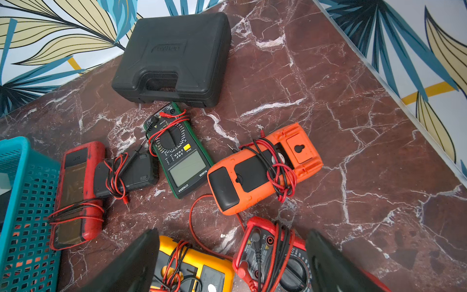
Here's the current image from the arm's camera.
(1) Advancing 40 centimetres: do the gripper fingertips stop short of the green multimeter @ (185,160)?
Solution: No
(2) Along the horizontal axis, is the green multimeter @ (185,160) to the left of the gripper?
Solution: Yes
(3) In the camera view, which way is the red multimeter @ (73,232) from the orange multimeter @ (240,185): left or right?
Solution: Left
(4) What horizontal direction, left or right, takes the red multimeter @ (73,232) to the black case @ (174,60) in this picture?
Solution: Right
